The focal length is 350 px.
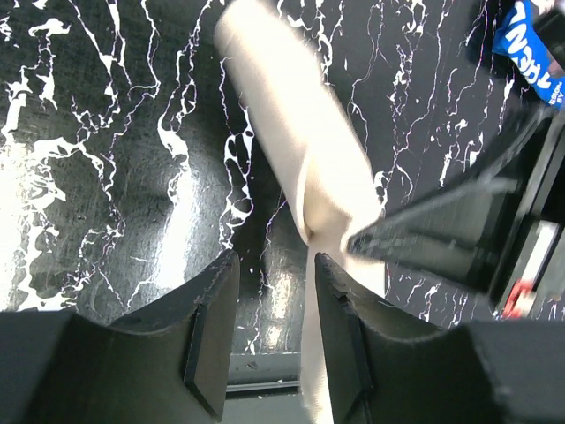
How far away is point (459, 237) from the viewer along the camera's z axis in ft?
0.614

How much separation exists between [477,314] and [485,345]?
538 millimetres

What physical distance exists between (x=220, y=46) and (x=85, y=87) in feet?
0.344

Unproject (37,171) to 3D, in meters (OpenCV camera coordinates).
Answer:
(-0.166, -0.029, 0.230)

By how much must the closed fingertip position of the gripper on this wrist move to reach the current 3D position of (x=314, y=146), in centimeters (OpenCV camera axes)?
(2.1, -6.2, 6.4)

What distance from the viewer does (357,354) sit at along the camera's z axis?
2.94 inches

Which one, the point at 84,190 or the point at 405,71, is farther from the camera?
the point at 405,71

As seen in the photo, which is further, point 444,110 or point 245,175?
point 444,110

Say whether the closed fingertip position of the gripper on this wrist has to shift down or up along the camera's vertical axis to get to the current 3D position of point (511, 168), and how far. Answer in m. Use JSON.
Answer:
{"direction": "up", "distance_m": 0.042}

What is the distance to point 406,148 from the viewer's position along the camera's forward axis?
0.381 meters

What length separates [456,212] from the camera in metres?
0.184

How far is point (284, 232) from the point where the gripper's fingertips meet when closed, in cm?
17.5

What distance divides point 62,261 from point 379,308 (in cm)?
24.1

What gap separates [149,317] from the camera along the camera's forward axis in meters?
0.075

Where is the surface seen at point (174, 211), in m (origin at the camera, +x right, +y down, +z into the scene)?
(-0.088, -0.003, 0.275)

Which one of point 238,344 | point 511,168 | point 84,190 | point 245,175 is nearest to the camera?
point 511,168

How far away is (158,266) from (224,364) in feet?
0.596

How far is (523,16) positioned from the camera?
1.274 feet

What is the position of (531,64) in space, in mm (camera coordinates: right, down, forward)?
(309, -189, 426)

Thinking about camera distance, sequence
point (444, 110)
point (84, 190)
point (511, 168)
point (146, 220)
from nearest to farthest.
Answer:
point (511, 168) < point (84, 190) < point (146, 220) < point (444, 110)

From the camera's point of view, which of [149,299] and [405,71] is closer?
[149,299]

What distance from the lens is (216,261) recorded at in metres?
0.128

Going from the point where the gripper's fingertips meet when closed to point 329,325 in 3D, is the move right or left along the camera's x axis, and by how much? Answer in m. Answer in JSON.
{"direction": "right", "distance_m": 0.018}

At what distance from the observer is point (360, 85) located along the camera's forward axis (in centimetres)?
34.1

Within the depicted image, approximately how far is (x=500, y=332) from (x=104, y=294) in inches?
11.03

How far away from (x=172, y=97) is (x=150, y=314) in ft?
0.731

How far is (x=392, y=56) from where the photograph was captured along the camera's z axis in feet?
1.160
